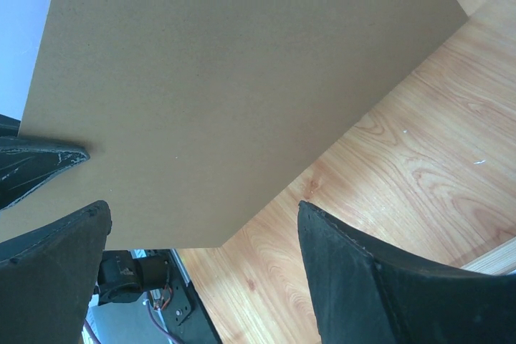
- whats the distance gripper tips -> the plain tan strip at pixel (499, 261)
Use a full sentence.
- From the fingertips, the distance to the plain tan strip at pixel (499, 261) comes to 9.5 inches.
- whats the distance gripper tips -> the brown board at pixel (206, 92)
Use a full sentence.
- From the fingertips, the distance to the brown board at pixel (206, 92) comes to 4.8 inches.
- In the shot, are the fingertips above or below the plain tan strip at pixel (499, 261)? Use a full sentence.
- The fingertips appear above the plain tan strip at pixel (499, 261) in the shot.
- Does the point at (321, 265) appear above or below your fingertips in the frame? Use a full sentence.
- The point at (321, 265) appears below the fingertips in the frame.
